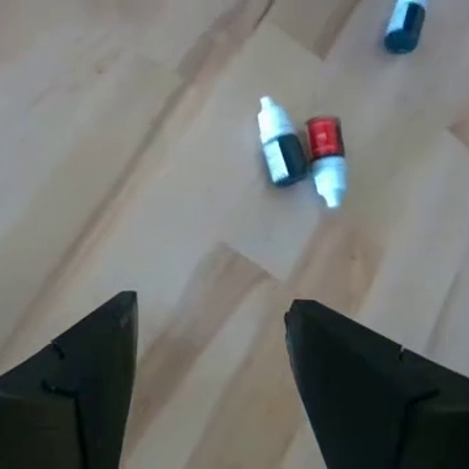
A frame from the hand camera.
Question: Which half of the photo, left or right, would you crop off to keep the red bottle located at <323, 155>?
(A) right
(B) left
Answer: B

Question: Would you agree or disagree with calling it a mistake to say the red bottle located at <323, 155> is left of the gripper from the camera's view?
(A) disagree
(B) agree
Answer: B

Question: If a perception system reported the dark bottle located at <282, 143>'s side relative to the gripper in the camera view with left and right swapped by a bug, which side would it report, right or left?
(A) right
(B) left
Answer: B

